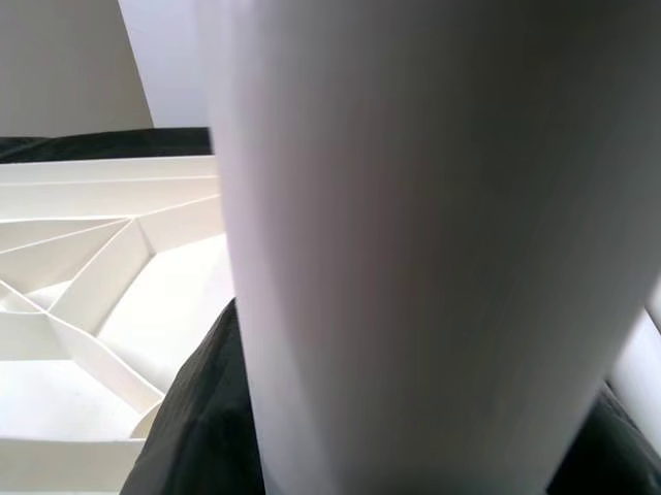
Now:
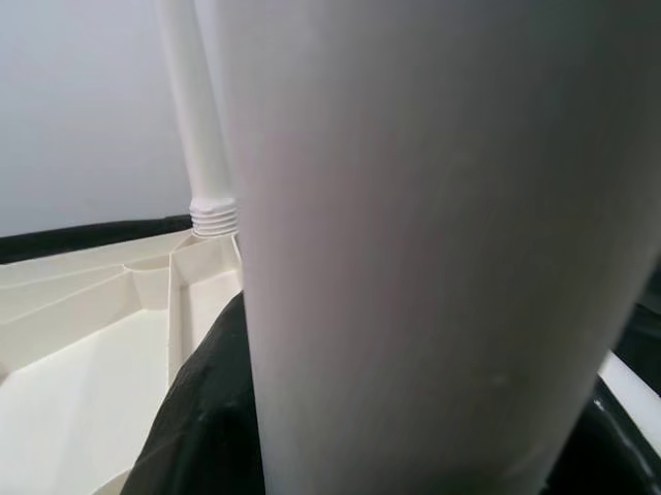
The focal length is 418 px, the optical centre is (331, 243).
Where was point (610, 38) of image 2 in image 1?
out of view
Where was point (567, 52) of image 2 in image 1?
out of view
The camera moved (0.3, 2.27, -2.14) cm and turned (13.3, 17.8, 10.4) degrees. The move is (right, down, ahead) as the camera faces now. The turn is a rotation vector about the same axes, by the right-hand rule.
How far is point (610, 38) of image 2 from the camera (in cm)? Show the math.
Match in image 1: out of view, so can't triangulate
Depth ≈ 4.0 cm
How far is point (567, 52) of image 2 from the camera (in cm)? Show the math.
Match in image 1: out of view, so can't triangulate
Depth ≈ 4.0 cm
